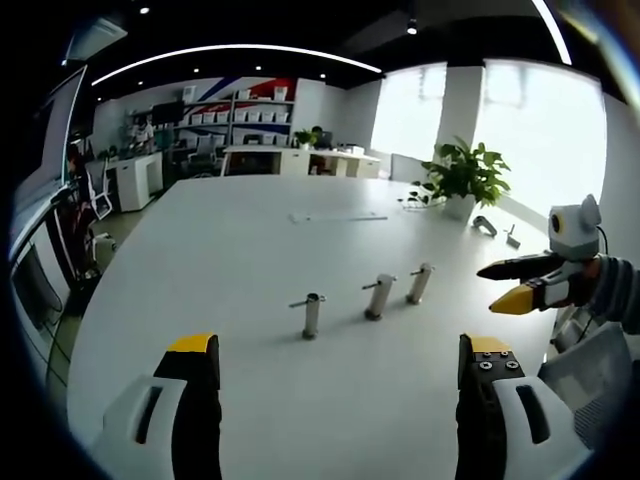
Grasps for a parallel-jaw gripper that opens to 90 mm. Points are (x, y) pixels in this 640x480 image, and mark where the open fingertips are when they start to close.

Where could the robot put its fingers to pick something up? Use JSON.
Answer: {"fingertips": [[397, 278], [435, 286]]}

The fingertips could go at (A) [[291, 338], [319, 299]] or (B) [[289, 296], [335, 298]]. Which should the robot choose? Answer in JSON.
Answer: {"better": "A", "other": "misses"}

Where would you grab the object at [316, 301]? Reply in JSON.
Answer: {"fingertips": [[286, 311], [335, 317]]}

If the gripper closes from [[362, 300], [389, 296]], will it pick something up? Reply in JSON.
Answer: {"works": false, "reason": "too_narrow"}

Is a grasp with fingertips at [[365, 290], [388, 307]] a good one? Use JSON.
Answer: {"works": true}

